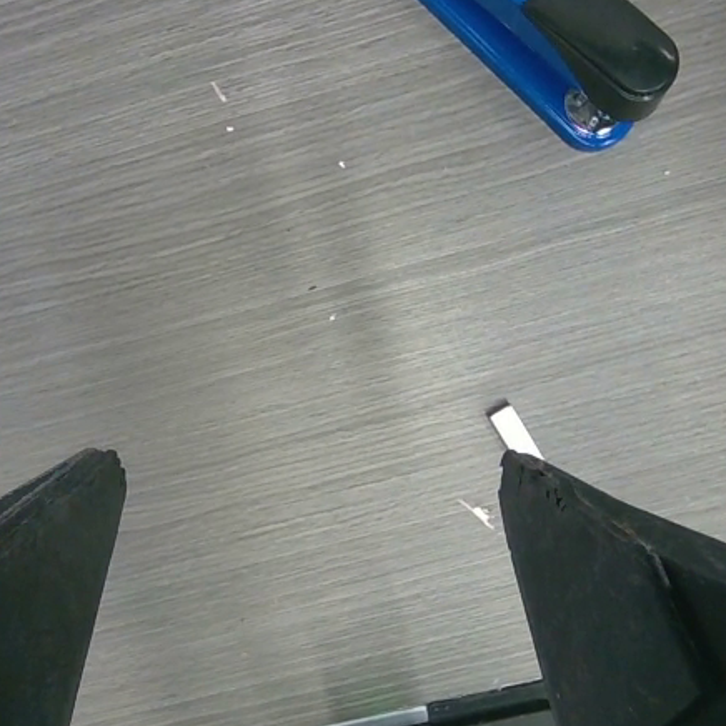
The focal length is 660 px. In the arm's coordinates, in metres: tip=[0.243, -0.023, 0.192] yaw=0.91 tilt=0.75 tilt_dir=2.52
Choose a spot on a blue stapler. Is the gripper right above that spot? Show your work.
Blue stapler: at (590, 62)
Going straight down, the gripper lands at: (327, 373)
Error right in the picture ≈ 0.101 m
Error up in the picture ≈ 0.127 m
Picture right, in the arm's axes = (cos(yaw), sin(yaw)) = (cos(0.91), sin(0.91)) = (0.614, 0.790)
Picture up, in the arm's axes = (-sin(yaw), cos(yaw)) = (-0.790, 0.614)
Move = error right * picture right + error up * picture up = 0.101 * (0.614, 0.790) + 0.127 * (-0.790, 0.614) = (-0.038, 0.158) m
Goal = tip + move = (0.243, -0.023) + (-0.038, 0.158) = (0.205, 0.135) m
Distance to move = sqrt((-0.038)^2 + 0.158^2) = 0.163 m
Lined up (within 0.02 m)? 0.163 >= 0.02, so no
